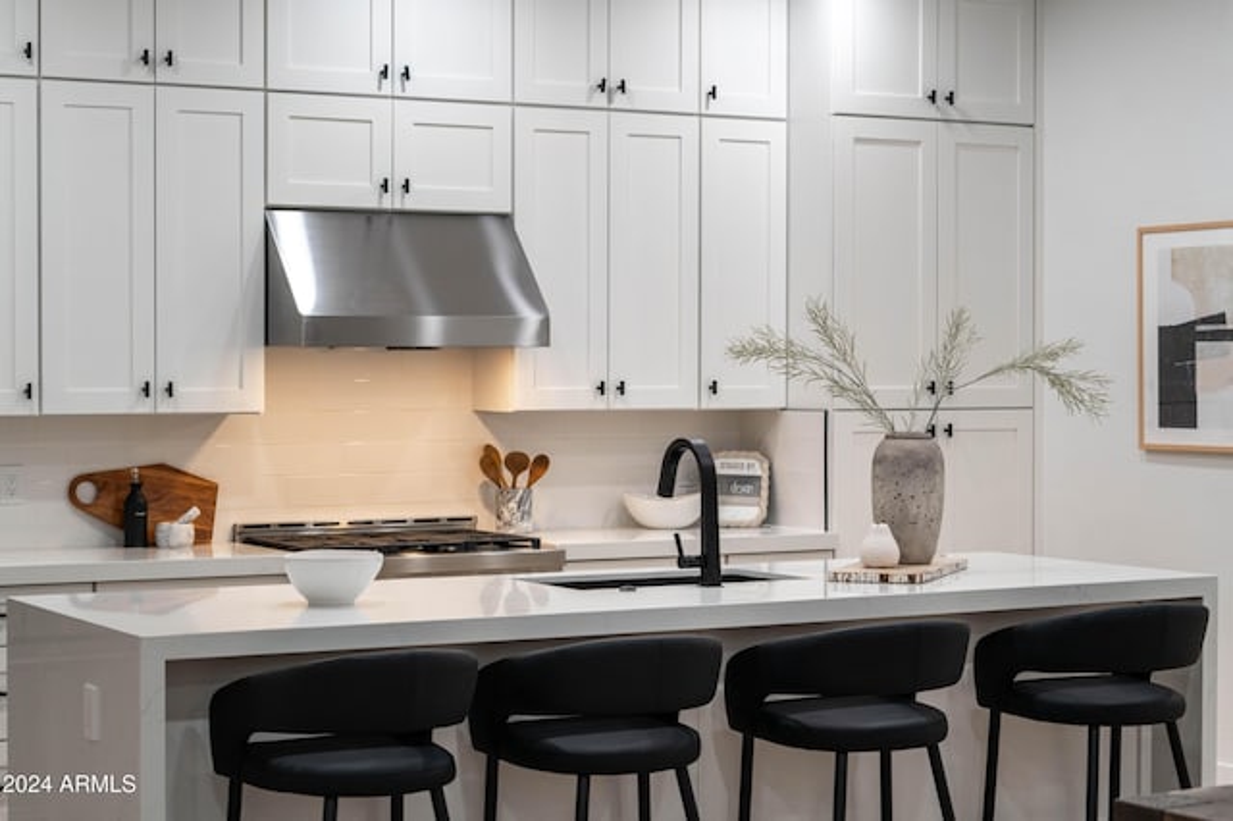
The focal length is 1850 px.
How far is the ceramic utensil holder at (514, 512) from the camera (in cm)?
644.9
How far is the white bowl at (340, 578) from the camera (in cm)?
389.3
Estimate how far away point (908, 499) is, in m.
4.70
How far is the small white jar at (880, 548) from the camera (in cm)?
459.8
